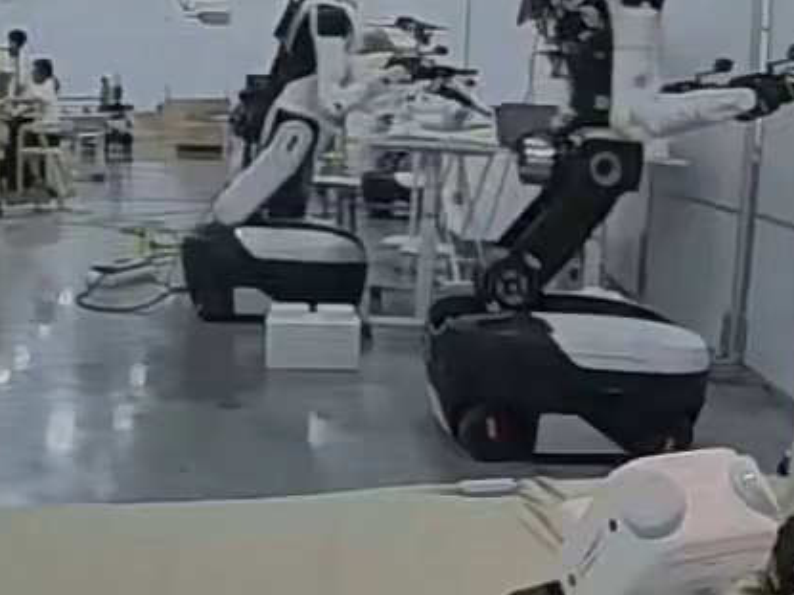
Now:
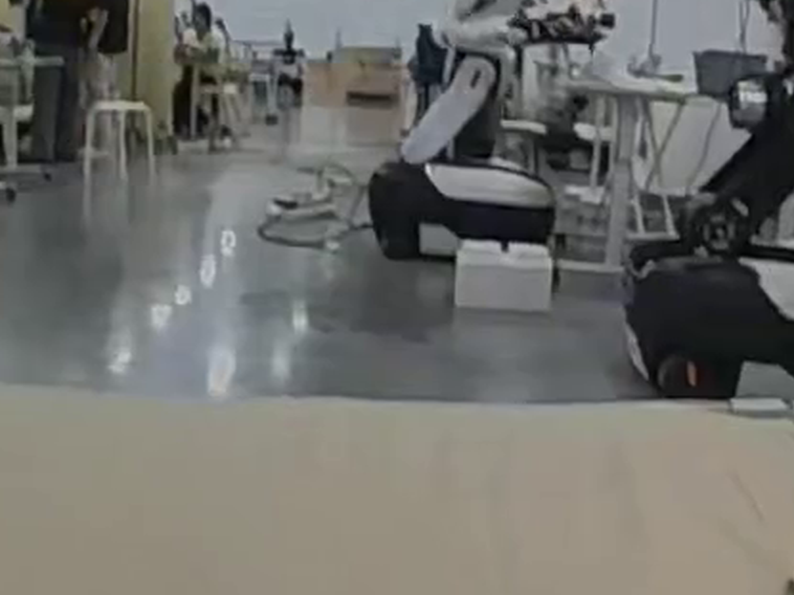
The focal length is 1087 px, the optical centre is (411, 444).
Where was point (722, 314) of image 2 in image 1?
[516, 368]
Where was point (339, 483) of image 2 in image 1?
[70, 592]
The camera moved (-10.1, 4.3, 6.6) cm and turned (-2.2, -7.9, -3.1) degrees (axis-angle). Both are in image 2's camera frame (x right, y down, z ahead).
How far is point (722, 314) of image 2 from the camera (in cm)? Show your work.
In image 1: (516, 368)
Lens distortion: too large to triangulate
Estimated depth: about 243.2 cm
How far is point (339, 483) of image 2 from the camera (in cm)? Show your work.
In image 1: (70, 592)
Lens distortion: too large to triangulate
Estimated depth: about 75.6 cm
